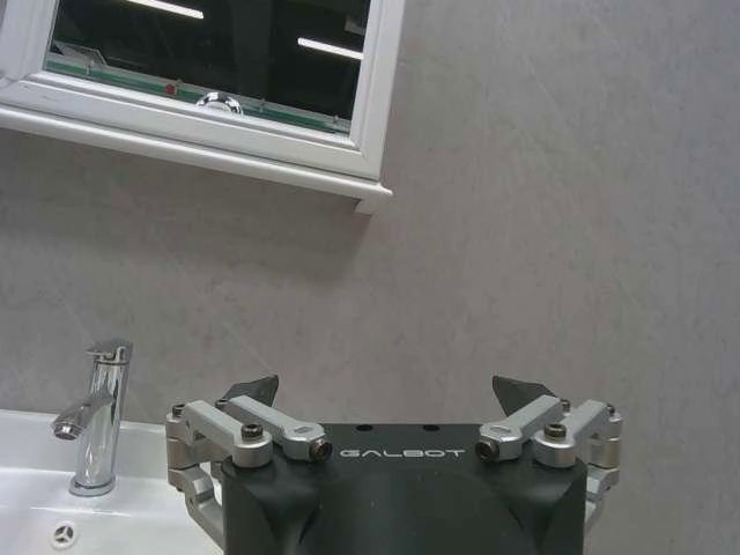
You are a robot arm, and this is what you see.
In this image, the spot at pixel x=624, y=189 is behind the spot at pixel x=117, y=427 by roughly 23 cm.
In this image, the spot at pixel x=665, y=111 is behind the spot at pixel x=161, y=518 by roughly 29 cm.
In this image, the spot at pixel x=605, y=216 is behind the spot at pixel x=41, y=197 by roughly 16 cm.
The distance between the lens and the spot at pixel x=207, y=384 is 67 cm.
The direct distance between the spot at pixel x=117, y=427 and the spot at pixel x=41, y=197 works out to 35 cm.
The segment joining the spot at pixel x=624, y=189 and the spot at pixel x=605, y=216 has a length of 7 cm.
